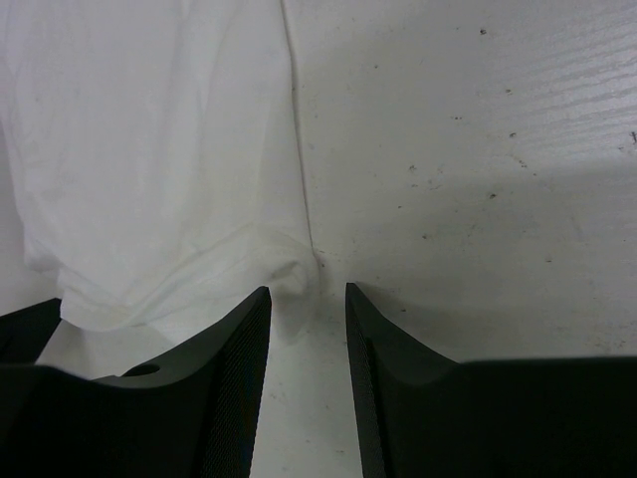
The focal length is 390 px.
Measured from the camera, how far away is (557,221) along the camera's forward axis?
107 mm

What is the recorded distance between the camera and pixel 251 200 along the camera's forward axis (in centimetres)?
17.6

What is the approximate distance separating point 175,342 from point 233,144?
125mm

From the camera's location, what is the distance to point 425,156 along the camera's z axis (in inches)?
4.97

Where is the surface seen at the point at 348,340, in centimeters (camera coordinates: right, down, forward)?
(1.1, 3.6, 14.6)

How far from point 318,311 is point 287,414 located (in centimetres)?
5.8

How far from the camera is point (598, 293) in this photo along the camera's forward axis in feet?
0.341

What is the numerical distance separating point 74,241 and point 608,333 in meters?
0.327

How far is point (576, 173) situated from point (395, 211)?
2.12 inches

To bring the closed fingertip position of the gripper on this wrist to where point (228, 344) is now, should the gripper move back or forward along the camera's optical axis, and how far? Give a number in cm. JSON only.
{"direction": "back", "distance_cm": 5.9}

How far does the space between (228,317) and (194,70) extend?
133 mm

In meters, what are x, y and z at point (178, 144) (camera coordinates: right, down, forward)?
(-0.073, -0.050, 0.201)

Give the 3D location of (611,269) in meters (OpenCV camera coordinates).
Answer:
(0.076, 0.007, 0.101)

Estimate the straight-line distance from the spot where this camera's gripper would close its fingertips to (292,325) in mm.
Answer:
30

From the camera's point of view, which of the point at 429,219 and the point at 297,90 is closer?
the point at 429,219

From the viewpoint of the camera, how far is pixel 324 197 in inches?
5.99

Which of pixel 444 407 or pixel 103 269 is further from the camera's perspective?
pixel 103 269

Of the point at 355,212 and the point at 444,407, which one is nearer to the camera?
the point at 444,407

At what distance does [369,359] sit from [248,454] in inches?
2.02

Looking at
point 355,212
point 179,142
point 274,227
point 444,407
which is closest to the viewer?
point 444,407

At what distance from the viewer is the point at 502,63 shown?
109 mm

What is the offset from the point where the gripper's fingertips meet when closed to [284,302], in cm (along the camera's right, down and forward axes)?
(-1.1, 0.7, 2.3)

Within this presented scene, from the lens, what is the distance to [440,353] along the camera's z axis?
0.133 m

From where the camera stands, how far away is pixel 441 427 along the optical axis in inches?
1.73

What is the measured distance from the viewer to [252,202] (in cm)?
17.6

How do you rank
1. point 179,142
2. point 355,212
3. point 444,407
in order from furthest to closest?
1. point 179,142
2. point 355,212
3. point 444,407

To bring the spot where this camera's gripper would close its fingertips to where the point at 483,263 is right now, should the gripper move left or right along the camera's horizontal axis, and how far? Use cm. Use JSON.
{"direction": "right", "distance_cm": 5.5}
